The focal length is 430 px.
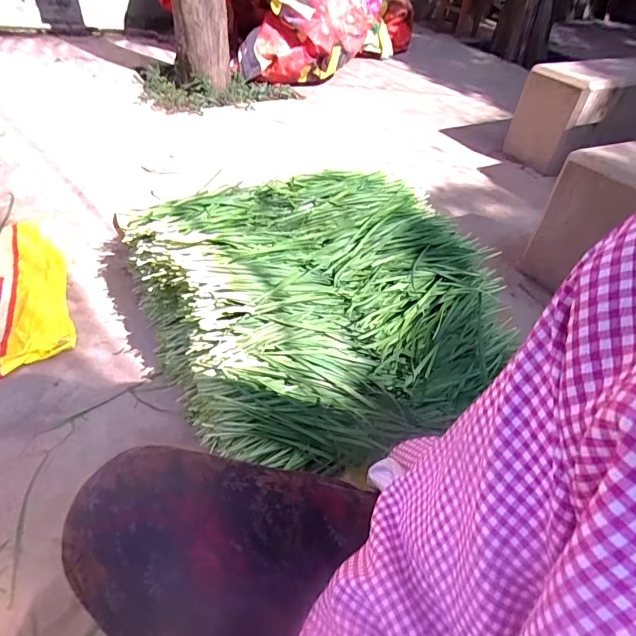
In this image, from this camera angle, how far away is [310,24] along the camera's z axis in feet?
5.254

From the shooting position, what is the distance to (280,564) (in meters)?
0.322

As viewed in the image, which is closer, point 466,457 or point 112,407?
point 466,457

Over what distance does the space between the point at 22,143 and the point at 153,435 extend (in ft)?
4.098

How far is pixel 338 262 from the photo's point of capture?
2.706 feet

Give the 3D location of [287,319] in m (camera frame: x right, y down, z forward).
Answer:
(-0.048, 0.001, 0.694)

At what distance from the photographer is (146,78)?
174.6cm

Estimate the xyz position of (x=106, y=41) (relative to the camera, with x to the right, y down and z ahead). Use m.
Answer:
(-1.018, -1.333, 2.067)

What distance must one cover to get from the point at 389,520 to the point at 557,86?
1.865 metres

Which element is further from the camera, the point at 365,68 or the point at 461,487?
the point at 365,68

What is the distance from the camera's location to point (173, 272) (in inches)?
28.49

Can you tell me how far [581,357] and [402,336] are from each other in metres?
0.625

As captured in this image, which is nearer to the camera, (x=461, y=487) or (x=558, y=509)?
(x=558, y=509)

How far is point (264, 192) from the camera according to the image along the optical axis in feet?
3.052

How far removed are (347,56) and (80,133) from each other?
117.9 centimetres

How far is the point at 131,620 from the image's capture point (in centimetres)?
30.2

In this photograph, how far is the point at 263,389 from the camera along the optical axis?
68.1 centimetres

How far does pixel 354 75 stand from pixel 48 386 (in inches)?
78.38

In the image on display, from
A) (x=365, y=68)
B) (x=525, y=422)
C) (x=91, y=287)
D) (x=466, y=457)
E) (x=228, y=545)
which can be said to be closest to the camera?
(x=525, y=422)

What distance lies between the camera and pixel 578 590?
12.8cm

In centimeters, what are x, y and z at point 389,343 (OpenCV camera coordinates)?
(12.6, 4.4, 75.6)

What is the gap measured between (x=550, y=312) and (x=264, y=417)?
1.742 ft

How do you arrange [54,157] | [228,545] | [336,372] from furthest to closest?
[54,157]
[336,372]
[228,545]
